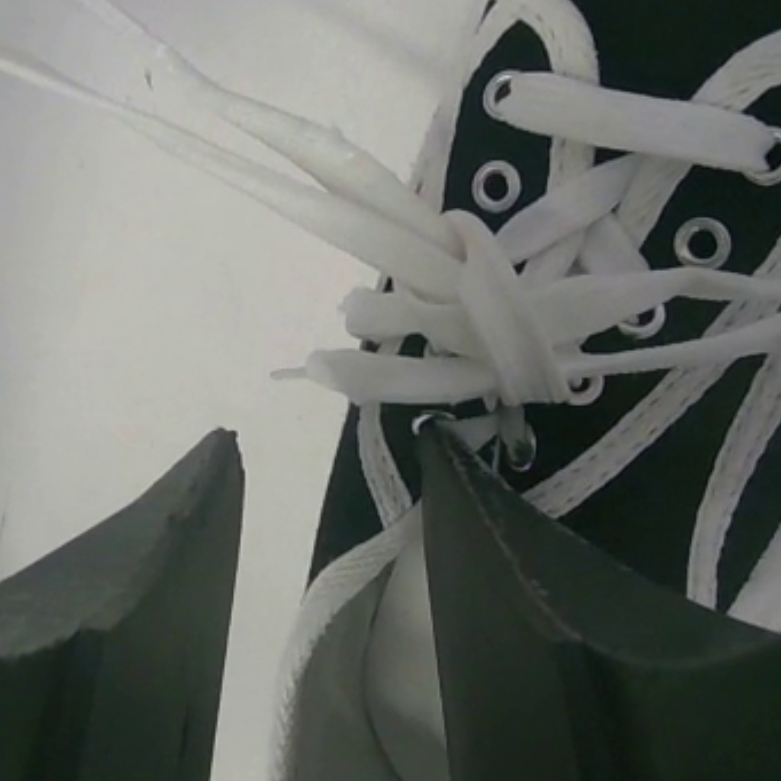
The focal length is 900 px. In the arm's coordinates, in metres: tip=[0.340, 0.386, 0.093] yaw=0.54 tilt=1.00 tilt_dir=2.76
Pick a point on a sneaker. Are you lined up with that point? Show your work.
Sneaker: pixel (752, 127)
Going straight down, the gripper lands at: (349, 444)
Error right in the image ≈ 0.054 m
Error up in the image ≈ 0.051 m
Image right, in the arm's axes = (cos(yaw), sin(yaw)) = (cos(0.54), sin(0.54)) = (0.858, 0.514)
Image up, in the arm's axes = (-sin(yaw), cos(yaw)) = (-0.514, 0.858)
Move = error right × image right + error up × image up = 0.054 × (0.858, 0.514) + 0.051 × (-0.514, 0.858) = (0.020, 0.072) m
Target = tip + move = (0.340, 0.386) + (0.020, 0.072) = (0.360, 0.458) m
Distance to move = √(0.020² + 0.072²) = 0.075 m
Lined up (within 0.02 m)? 0.075 ≥ 0.02, so no
